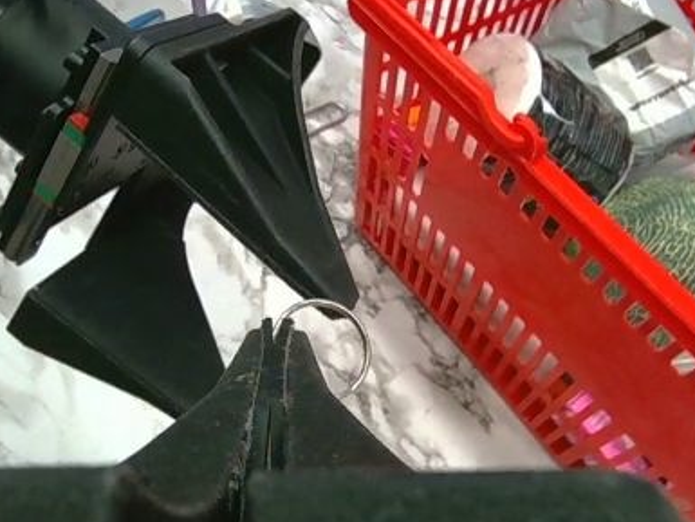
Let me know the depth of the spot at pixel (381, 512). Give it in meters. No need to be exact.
It's roughly 0.03 m from the lens.

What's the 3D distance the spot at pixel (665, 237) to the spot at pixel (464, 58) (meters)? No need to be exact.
~0.17 m

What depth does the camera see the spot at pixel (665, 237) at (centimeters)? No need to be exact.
It's about 44 cm away.

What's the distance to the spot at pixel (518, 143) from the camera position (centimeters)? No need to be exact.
That's 35 cm.

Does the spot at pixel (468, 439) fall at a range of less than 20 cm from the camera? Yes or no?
No

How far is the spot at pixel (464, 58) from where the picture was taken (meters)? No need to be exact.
The camera is 0.48 m from the spot at pixel (464, 58).

